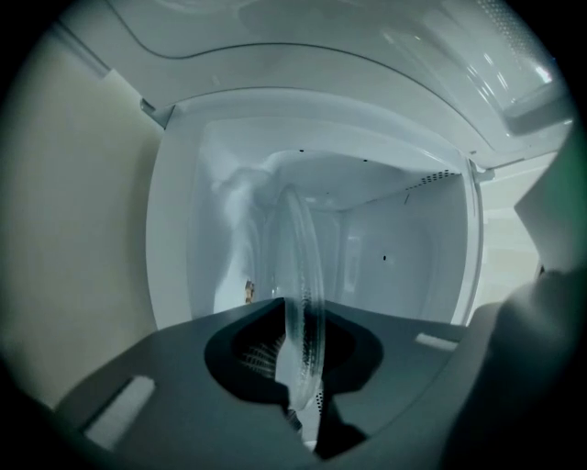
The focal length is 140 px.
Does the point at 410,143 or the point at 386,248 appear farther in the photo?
the point at 386,248

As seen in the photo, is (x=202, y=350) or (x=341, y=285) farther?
(x=341, y=285)

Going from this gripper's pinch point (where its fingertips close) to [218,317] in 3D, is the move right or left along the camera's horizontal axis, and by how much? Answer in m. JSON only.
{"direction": "left", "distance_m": 0.051}

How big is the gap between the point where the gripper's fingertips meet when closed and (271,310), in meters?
0.034

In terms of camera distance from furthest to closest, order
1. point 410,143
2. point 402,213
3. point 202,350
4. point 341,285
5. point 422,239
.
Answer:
point 341,285 > point 402,213 > point 422,239 > point 410,143 > point 202,350

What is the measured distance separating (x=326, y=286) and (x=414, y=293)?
196mm

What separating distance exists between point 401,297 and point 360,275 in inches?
4.11

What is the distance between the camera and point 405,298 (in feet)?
0.432

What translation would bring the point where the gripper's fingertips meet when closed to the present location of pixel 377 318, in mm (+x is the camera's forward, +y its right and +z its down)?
(-50, 36, -9)

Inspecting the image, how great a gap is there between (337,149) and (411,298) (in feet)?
0.573

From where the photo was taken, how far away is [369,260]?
0.727ft

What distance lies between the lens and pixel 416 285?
0.388 feet

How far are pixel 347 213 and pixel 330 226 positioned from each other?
0.045 m

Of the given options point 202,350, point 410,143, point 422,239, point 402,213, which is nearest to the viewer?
point 202,350

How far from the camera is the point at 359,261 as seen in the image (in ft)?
0.822

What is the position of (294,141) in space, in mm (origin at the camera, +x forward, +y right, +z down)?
(82, 1, -61)

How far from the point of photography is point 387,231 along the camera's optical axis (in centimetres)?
17.4

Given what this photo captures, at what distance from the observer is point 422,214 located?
0.372 feet

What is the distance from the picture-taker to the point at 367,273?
225 mm

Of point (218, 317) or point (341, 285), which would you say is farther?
point (341, 285)

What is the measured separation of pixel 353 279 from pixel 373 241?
98mm

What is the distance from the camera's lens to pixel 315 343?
76 millimetres

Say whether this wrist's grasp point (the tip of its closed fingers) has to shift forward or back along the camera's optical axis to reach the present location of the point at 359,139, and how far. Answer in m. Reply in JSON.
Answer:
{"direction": "back", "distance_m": 0.038}

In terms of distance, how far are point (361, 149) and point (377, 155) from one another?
14 mm

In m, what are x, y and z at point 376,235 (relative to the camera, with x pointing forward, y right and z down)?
(0.200, 0.130, 0.002)

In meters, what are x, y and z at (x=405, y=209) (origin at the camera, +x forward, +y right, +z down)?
(0.137, 0.133, -0.029)

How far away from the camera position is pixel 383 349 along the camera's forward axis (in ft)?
0.131
